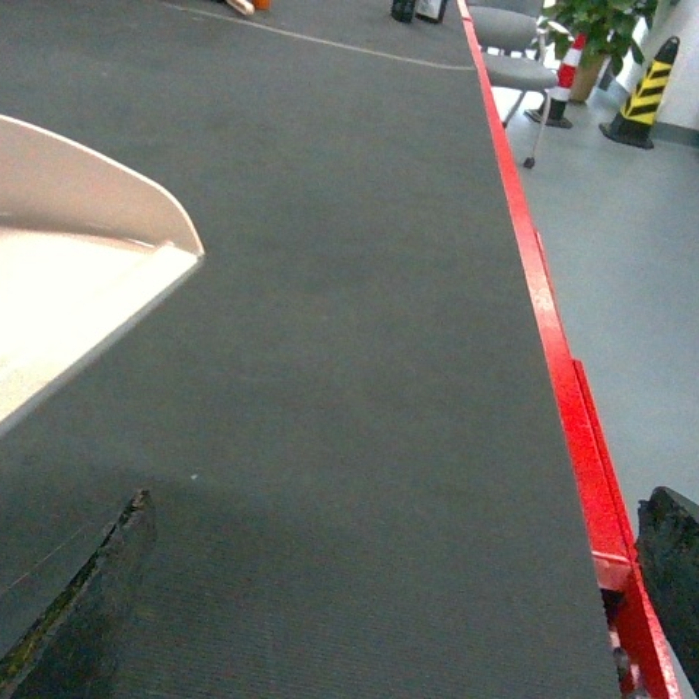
left shift needed to align gripper with the red strip near (610, 535)?
Answer:
no
How far in the gripper's pointing direction does the red strip near (610, 535) lie beyond the fingertips?
Answer:
9.2 inches
